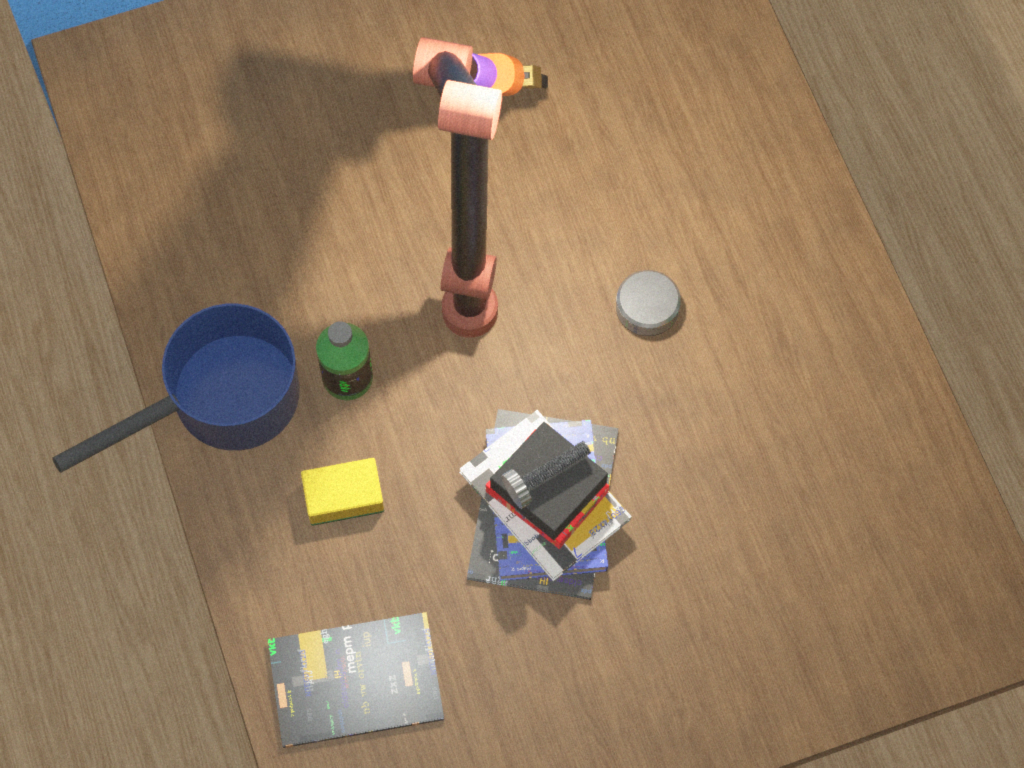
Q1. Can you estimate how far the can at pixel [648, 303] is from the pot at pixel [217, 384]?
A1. 0.58 m

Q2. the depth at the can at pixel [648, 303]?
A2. 2.84 m

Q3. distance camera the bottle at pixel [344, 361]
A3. 2.72 m

